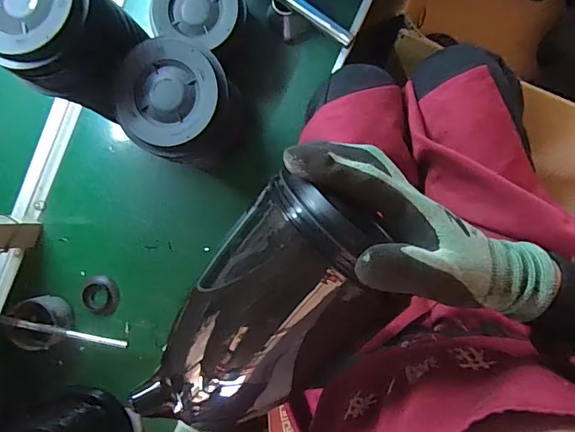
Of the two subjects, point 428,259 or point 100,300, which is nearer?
point 428,259

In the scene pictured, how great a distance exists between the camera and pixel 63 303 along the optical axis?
2.074ft

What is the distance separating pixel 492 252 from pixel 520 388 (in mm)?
85

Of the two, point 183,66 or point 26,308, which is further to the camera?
point 26,308

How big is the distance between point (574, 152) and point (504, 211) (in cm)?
28.9

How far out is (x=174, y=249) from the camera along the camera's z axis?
64.6 centimetres

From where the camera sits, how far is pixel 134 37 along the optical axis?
1.563ft

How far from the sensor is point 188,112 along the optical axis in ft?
1.482

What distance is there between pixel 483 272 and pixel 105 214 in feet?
1.773

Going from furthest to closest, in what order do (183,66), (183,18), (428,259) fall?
(183,18) → (183,66) → (428,259)

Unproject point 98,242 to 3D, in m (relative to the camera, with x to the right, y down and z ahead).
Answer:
(-0.284, 0.040, 0.637)

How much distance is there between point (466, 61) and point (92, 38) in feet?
1.388

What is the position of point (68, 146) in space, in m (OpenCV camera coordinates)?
(-0.325, -0.102, 0.638)

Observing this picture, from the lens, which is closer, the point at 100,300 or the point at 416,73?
the point at 416,73

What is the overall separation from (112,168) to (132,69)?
22.4cm

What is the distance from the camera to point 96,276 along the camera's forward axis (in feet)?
2.078

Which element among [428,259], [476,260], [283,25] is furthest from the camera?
[283,25]

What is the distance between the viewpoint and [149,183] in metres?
0.630

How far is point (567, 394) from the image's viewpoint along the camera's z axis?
9.20 inches

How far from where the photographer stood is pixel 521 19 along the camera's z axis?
0.971 metres

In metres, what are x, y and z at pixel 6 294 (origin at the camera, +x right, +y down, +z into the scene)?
(-0.430, 0.120, 0.644)

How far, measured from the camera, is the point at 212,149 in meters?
0.621

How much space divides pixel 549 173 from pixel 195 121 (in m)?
0.599
